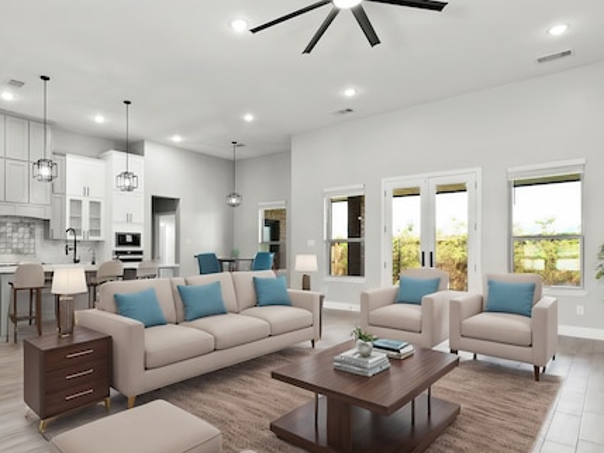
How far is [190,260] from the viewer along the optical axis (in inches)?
358

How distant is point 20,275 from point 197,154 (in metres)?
5.77

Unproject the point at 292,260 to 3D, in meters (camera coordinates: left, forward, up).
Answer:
(0.25, 8.38, -0.74)

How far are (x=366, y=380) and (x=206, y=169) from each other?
8.10m

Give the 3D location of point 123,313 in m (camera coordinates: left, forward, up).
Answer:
(1.44, 3.00, -0.70)

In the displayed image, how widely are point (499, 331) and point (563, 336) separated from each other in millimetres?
2121

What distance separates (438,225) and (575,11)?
3050 mm

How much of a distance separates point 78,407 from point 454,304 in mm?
3513

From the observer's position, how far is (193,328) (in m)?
3.29

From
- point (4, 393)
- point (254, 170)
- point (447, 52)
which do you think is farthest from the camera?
point (254, 170)

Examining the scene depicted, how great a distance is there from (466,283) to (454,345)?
2.28 metres

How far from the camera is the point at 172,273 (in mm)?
8741

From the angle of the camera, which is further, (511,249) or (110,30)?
(511,249)

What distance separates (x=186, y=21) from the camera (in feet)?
13.1

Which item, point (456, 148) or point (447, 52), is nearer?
point (447, 52)

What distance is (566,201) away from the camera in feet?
18.6

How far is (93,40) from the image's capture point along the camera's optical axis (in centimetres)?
424

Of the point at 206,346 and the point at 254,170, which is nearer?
the point at 206,346

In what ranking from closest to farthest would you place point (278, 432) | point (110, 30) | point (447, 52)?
point (278, 432) < point (110, 30) < point (447, 52)

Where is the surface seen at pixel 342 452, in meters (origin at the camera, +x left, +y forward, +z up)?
(-0.21, 2.16, -1.24)

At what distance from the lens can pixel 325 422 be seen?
8.10ft

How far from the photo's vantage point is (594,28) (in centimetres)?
470

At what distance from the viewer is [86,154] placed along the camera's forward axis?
773 centimetres
